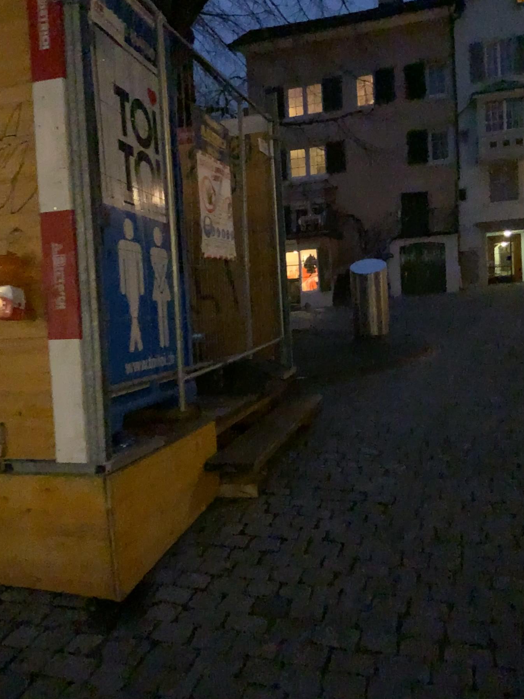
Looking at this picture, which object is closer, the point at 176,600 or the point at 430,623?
the point at 430,623

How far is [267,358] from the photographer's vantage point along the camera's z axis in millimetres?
4768

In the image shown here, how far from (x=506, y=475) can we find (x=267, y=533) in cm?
154

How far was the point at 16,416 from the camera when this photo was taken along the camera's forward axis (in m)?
2.57

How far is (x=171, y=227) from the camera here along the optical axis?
324 centimetres

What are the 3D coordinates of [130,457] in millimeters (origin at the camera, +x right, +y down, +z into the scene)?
(-548, 449, 2579)

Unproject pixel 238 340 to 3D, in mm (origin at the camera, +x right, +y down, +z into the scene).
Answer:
(-165, -60, 4300)

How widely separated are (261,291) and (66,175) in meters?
2.71

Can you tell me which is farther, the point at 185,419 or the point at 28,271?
the point at 185,419

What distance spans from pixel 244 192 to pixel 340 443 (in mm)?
1893

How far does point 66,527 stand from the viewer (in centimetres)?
249

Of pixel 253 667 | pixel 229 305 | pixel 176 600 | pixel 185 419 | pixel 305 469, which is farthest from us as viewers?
pixel 229 305

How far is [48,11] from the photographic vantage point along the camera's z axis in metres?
2.36

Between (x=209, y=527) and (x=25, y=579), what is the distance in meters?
0.88

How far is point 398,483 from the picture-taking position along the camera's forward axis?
3549mm

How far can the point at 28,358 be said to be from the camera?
8.31ft

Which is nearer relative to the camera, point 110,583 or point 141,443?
point 110,583

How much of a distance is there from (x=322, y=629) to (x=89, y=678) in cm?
81

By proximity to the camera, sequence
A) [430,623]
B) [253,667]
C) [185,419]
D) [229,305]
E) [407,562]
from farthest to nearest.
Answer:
[229,305], [185,419], [407,562], [430,623], [253,667]

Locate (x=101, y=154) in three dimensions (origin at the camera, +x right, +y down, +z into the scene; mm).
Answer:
(-684, -831, 2615)

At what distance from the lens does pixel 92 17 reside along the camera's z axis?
2.64 metres

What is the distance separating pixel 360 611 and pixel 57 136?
85.0 inches

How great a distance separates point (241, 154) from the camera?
430 cm
